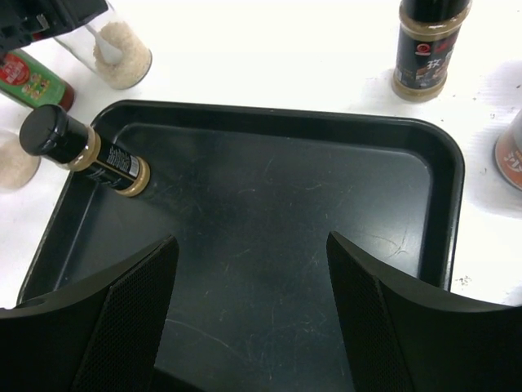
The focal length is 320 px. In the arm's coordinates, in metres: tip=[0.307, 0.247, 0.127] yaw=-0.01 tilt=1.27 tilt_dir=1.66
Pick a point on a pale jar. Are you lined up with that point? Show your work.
Pale jar: pixel (15, 162)
Where the gripper would land, going straight down: (301, 273)
Error right in the image ~ -0.307 m
Error up in the image ~ 0.135 m
Image right, in the arm's axes = (cos(yaw), sin(yaw)) = (cos(-0.01), sin(-0.01)) = (1.000, -0.010)
Image up, in the arm's axes = (-sin(yaw), cos(yaw)) = (0.010, 1.000)
Move = error right * image right + error up * image up = -0.307 * (1.000, -0.010) + 0.135 * (0.010, 1.000) = (-0.306, 0.138) m
Goal = tip + move = (0.307, 0.247) + (-0.306, 0.138) = (0.001, 0.385) m
Length of the move = sqrt((-0.306)**2 + 0.138**2) = 0.336 m
Lined up (within 0.02 m)? 0.336 >= 0.02, so no
